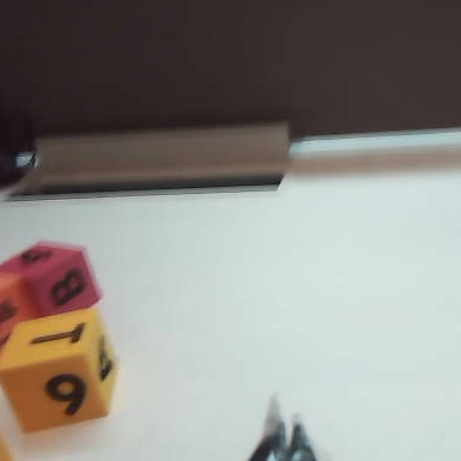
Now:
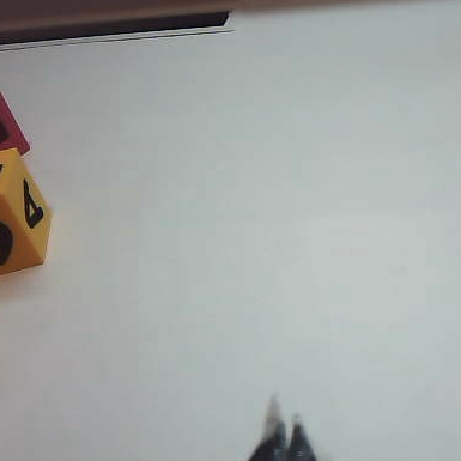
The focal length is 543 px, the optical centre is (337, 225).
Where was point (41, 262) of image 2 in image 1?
[107, 414]
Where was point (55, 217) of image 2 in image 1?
[122, 368]
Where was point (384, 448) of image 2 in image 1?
out of view
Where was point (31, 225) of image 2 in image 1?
[102, 379]
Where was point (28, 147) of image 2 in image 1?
[101, 295]
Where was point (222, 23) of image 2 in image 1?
[277, 183]
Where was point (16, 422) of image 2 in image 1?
out of view
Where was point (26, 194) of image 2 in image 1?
[101, 350]
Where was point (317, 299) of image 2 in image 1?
out of view
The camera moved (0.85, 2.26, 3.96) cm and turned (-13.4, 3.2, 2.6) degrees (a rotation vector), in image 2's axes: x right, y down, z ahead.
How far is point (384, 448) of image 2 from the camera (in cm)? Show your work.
Match in image 1: out of view, so can't triangulate
Estimated depth ~ 20.8 cm
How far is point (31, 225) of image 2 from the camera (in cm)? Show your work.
Match in image 1: (102, 379)
Lens distortion: small
Corrected for the turn = (102, 379) rotated by (13.4, -3.2, -2.6) degrees = (80, 261)
Disparity in x = 80 - 31 = 49 px
Pixels from centre = 80 - 337 = -257 px
Depth = (focal length * move right - pixels from centre * move ahead) / disparity = (543 * 0.85 - (-257) * 3.96) / 49 = (461.55 - (-1017.72)) / 49 = 1479.27 / 49 = 30.2 cm
